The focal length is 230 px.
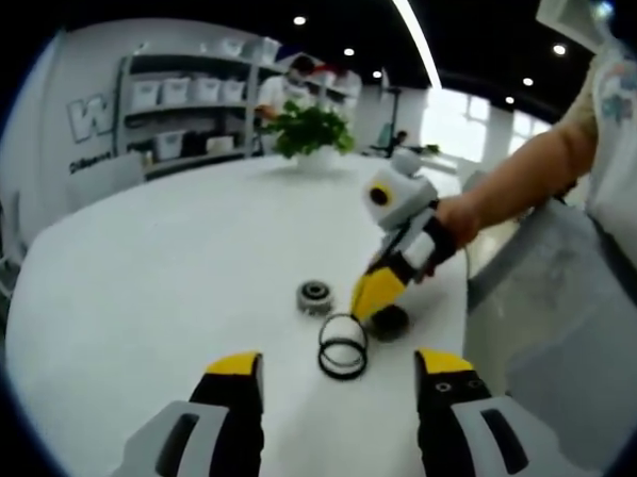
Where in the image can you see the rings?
[341,348]

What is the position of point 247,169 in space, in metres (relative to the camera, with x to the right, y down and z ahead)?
(-0.319, -0.308, 0.950)

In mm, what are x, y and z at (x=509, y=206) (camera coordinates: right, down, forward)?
(248, -47, 217)

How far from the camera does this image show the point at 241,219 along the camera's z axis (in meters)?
0.456

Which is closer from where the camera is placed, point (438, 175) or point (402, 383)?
point (402, 383)

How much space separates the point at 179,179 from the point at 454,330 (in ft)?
3.388

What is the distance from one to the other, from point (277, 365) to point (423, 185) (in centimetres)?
23.0

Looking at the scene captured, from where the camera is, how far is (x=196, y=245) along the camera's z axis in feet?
1.159

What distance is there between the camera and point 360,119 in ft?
14.901

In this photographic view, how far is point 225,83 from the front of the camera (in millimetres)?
1729

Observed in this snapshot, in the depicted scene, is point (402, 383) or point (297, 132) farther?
point (297, 132)

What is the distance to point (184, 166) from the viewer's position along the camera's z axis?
2105mm

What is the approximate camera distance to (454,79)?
3282 millimetres

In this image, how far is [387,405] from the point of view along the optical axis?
14.3 cm

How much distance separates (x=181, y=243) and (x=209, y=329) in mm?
220

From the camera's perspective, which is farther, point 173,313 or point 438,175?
point 438,175

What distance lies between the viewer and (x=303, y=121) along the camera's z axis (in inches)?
29.90

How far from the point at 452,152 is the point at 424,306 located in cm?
487.2
